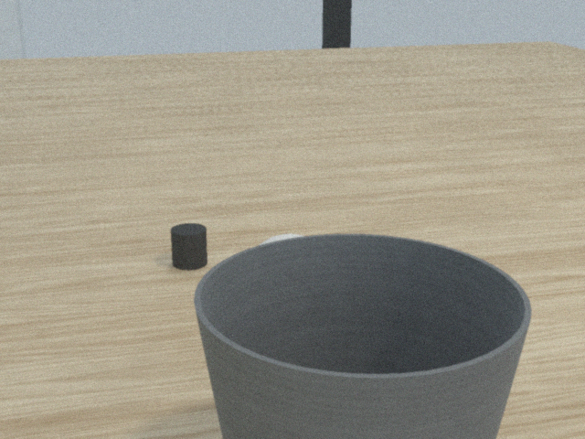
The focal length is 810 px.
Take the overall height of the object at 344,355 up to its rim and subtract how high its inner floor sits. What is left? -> 5.9 cm
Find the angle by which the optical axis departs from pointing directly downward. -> 70°
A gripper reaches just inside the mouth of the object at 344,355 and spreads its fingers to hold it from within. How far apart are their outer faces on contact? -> 8.8 cm
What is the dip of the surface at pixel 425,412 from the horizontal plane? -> 82°
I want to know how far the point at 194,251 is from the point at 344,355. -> 14.7 cm
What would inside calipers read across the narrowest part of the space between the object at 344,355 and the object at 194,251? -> 14.0 cm
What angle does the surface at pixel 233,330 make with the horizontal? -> 81°
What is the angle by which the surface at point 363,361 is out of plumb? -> 9°
